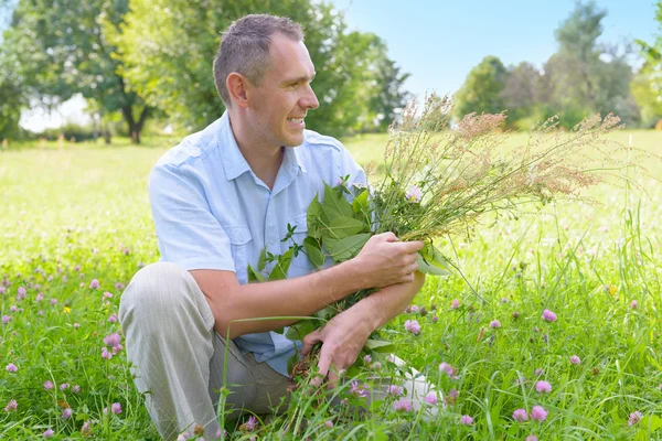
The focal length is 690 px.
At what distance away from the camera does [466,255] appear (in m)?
4.79

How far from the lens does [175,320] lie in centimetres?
227

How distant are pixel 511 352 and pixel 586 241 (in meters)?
2.12

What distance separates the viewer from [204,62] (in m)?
14.5

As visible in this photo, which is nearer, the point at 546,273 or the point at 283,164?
the point at 283,164

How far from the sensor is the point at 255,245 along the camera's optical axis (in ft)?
8.96

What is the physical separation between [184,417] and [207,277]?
18.9 inches

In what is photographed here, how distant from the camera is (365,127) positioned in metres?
45.0

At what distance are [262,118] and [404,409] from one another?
126 centimetres

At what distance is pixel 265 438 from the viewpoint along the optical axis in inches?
83.9

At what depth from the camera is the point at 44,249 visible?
238 inches

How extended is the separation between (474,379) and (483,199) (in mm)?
714

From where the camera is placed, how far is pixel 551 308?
10.8 ft

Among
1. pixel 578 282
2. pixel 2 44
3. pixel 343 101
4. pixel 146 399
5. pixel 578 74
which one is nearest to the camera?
pixel 146 399

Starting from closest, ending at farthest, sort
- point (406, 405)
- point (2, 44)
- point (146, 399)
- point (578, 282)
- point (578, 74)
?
point (406, 405) → point (146, 399) → point (578, 282) → point (2, 44) → point (578, 74)

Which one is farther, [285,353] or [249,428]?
[285,353]

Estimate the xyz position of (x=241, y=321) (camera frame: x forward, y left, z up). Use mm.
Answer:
(2428, 316, -355)

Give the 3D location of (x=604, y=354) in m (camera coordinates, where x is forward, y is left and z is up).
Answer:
(2.98, -1.18, -0.58)

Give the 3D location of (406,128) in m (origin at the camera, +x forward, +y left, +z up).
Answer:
(2.67, -0.29, 0.36)

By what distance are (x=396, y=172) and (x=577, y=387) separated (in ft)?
3.38

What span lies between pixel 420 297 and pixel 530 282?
70 cm

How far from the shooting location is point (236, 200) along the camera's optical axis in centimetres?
271

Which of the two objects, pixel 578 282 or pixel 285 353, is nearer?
pixel 285 353
